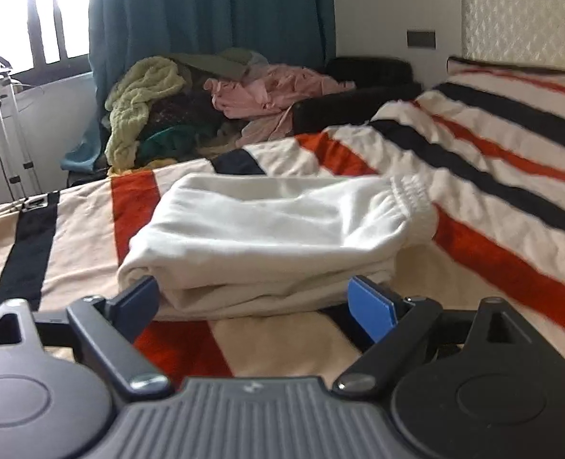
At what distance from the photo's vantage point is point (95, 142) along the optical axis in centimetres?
138.5

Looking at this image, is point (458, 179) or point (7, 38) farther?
point (7, 38)

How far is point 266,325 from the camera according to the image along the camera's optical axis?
351mm

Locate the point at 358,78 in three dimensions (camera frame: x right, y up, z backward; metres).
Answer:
(0.414, 0.785, -1.729)

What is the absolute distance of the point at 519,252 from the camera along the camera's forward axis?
1.352 ft

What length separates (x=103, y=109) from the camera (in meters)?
1.40

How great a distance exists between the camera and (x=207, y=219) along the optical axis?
40.5cm

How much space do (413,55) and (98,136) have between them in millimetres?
1528

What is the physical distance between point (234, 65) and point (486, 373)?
1.59m

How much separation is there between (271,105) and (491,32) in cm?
92.2

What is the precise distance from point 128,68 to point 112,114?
307 mm

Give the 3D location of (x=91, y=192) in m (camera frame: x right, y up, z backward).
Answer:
(-0.374, 0.069, -0.628)

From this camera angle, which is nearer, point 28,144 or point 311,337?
point 311,337

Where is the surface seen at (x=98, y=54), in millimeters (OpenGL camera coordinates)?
(-826, 785, -1314)

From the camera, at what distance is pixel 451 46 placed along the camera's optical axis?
1.28m

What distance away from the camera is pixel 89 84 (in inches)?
55.09

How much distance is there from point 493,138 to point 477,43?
61.4 cm

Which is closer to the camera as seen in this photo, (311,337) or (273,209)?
(311,337)

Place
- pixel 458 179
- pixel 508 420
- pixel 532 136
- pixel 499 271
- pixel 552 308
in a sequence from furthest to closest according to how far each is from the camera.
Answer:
pixel 532 136, pixel 458 179, pixel 499 271, pixel 552 308, pixel 508 420

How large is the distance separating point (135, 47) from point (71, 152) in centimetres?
57.2

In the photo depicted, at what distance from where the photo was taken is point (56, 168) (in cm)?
146.2

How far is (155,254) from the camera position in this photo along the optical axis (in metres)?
0.32

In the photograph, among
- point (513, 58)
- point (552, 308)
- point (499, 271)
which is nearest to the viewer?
point (552, 308)
